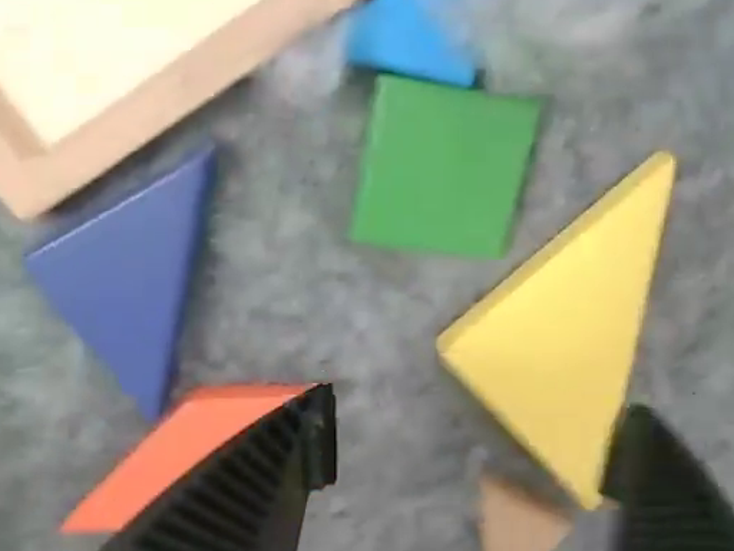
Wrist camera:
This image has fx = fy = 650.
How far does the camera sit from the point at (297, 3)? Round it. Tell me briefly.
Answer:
The point at (297, 3) is at a depth of 13 cm.
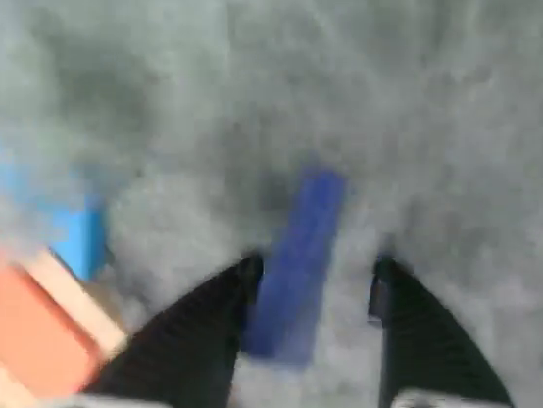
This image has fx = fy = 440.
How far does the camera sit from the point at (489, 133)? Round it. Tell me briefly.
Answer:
The point at (489, 133) is at a depth of 10 cm.
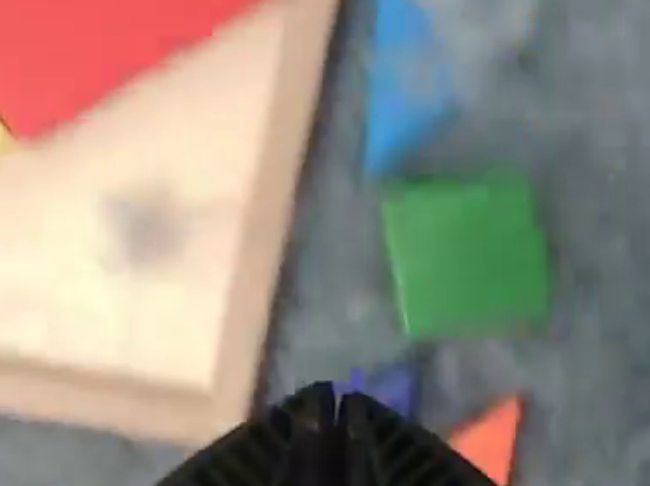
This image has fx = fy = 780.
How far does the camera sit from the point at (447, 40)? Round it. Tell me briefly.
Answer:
The point at (447, 40) is at a depth of 18 cm.
